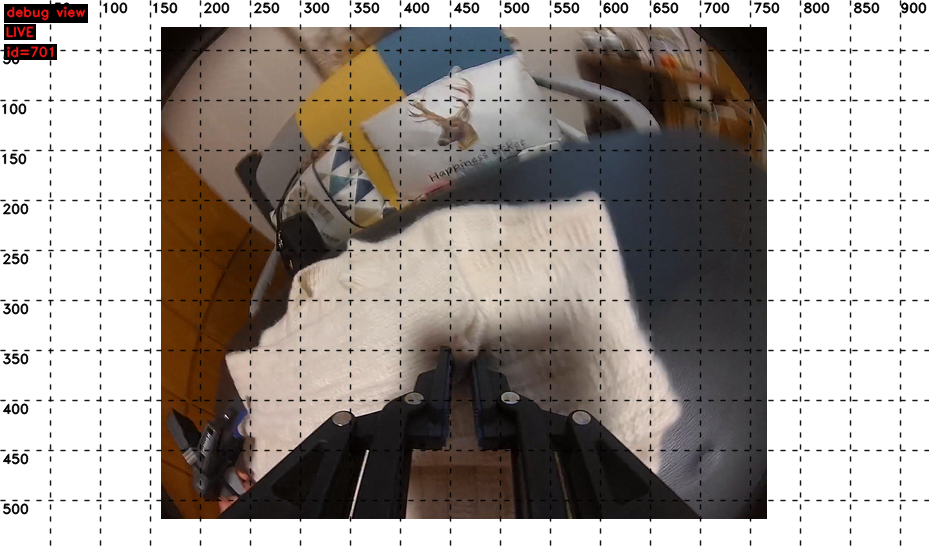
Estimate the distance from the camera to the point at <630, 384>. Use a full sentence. The camera is separated from the point at <630, 384> by 77 millimetres.
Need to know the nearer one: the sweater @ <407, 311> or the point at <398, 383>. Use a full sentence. For the sweater @ <407, 311> versus the point at <398, 383>, closer to the camera is the point at <398, 383>.
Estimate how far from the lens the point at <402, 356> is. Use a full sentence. The photo places the point at <402, 356> at a depth of 140 millimetres.
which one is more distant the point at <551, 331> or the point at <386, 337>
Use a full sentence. Comparing how far the point at <551, 331> and the point at <386, 337> are from the camera, the farther is the point at <386, 337>.
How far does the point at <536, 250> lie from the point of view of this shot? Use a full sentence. From the lens, the point at <536, 250> is about 132 millimetres away.
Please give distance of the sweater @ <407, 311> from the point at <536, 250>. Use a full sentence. The direct distance between the sweater @ <407, 311> and the point at <536, 250> works out to 93 millimetres.
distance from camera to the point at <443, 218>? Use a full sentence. Measured from the camera, the point at <443, 218> is 184 millimetres away.
